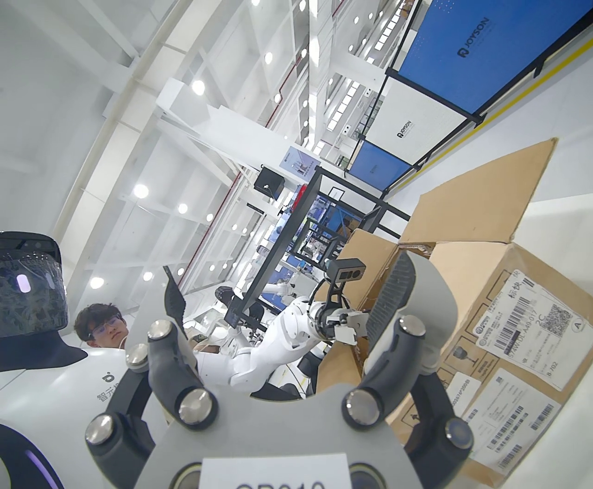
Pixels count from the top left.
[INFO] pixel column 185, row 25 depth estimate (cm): 284.2
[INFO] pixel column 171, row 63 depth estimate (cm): 286.9
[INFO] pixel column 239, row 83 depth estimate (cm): 417.1
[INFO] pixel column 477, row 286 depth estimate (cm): 21.4
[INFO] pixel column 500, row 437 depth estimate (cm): 20.9
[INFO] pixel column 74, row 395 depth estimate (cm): 33.2
